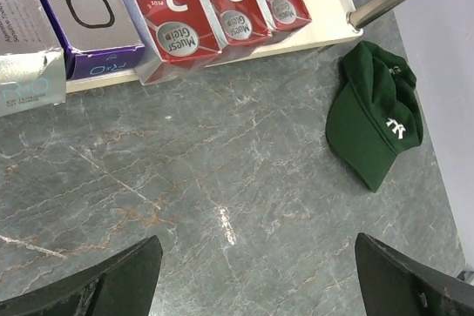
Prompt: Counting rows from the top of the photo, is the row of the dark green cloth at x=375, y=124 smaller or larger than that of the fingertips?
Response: smaller

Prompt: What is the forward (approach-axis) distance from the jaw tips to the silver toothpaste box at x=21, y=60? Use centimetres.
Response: 9 centimetres

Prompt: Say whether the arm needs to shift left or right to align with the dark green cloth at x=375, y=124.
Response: right

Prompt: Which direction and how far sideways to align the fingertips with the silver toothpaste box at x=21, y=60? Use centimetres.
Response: 13 centimetres left

